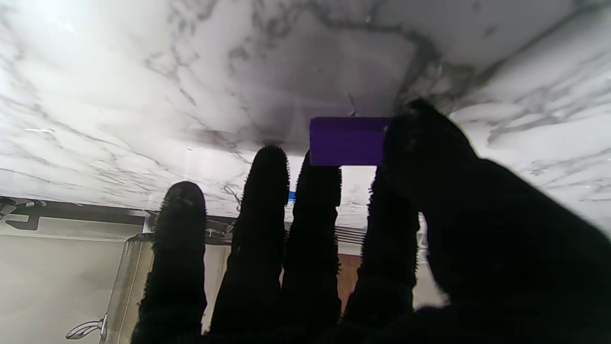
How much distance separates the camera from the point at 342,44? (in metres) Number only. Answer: 0.062
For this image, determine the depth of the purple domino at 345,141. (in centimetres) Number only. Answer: 9.3
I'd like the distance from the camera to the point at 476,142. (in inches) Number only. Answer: 4.3
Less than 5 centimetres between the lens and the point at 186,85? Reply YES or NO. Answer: NO
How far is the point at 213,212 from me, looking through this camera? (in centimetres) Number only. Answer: 43.9
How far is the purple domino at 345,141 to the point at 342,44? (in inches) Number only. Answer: 1.5
